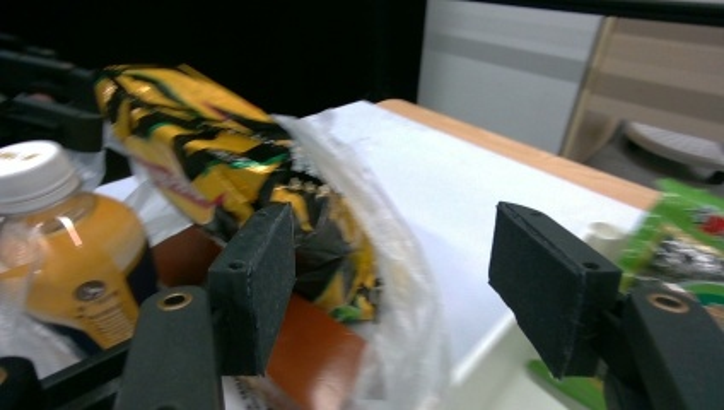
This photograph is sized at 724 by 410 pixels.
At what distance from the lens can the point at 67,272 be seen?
0.501 ft

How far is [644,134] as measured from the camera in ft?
5.064

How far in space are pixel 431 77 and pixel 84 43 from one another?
1213 millimetres

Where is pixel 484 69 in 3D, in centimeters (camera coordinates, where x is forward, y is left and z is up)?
(144.1, -47.9, 52.8)

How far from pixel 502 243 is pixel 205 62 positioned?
1.330 metres

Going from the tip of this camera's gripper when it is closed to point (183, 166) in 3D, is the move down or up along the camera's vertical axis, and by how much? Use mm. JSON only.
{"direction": "up", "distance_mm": 24}

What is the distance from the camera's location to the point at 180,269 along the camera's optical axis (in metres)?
0.250

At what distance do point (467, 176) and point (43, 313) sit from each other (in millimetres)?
387

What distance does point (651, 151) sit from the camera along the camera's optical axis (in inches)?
60.47

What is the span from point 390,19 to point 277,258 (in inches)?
60.59

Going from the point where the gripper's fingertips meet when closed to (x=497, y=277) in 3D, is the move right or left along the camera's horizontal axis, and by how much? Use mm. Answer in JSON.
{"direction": "right", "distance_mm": 28}

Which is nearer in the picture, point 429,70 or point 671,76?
point 671,76

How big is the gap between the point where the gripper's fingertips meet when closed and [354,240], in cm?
10.2

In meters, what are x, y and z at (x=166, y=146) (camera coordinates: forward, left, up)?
(0.172, 0.091, 0.027)

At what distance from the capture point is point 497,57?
1387 mm

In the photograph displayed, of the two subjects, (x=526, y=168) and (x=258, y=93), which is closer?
(x=526, y=168)

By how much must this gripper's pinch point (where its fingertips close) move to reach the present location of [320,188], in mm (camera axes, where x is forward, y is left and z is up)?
(73, 29, 14)

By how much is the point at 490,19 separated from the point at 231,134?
1430 mm

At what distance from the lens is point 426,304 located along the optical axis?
0.185 meters

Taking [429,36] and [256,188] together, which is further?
[429,36]

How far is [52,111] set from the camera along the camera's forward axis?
0.198 meters

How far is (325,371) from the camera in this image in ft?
0.620

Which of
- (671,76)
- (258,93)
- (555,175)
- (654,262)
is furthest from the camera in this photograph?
(258,93)

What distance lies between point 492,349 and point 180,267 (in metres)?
0.202

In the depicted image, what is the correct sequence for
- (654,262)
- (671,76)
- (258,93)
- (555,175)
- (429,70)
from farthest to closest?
1. (429,70)
2. (258,93)
3. (671,76)
4. (555,175)
5. (654,262)

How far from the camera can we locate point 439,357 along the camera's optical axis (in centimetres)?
16.9

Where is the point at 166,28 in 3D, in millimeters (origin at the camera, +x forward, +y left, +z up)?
(1101, 582, 528)
